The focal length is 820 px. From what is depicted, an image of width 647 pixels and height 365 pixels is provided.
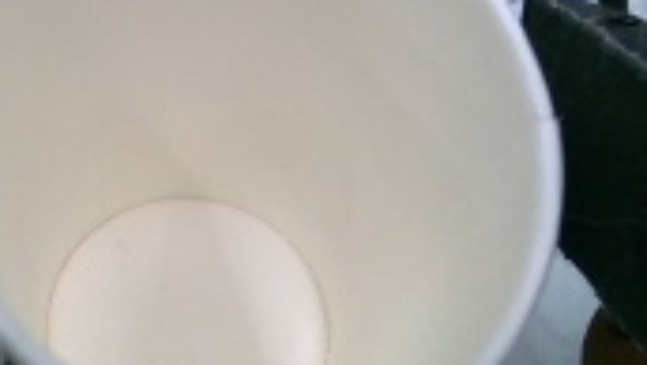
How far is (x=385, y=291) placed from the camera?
128mm

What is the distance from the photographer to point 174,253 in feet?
0.547

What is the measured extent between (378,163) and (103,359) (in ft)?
0.210

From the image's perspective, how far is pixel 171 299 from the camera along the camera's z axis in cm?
16.2

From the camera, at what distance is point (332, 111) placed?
0.138m

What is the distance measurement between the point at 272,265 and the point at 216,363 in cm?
2.4

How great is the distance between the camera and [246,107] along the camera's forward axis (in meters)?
0.153

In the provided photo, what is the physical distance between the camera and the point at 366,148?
13.2 cm

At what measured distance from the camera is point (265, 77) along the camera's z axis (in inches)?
5.70

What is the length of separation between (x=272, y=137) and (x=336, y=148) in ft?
0.060

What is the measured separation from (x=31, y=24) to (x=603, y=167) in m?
0.075

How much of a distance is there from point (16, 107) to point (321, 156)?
2.17 inches

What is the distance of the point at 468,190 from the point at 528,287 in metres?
0.017

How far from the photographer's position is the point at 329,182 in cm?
14.7

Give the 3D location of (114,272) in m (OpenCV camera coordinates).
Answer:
(-0.042, 0.018, 0.164)

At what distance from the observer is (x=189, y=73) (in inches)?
5.78

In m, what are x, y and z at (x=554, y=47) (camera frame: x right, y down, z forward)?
(0.030, -0.019, 0.117)

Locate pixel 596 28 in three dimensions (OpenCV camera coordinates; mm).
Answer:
(33, -19, 108)
